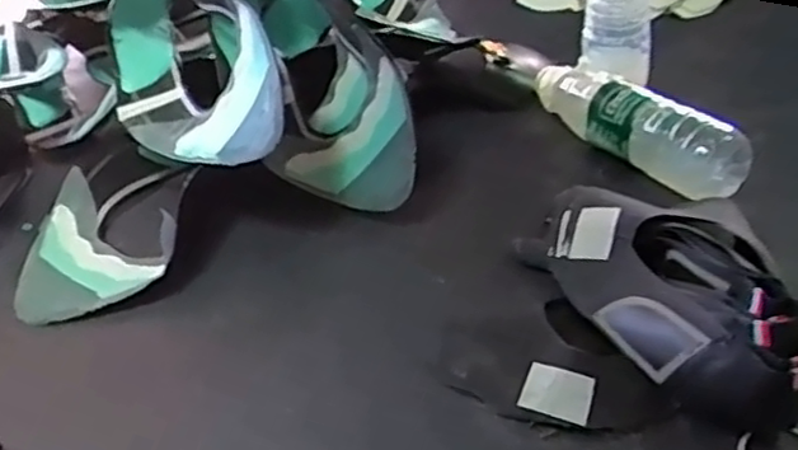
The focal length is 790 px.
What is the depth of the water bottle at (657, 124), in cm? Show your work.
Endpoints: (535, 75), (745, 179)
Real size: about 21.3 cm
Apparent size = sqrt((745 - 535)^2 + (179 - 75)^2) = 234 px
Depth = focal length * real size / apparent size = 790 * 21.3 / 234 = 71.9 cm
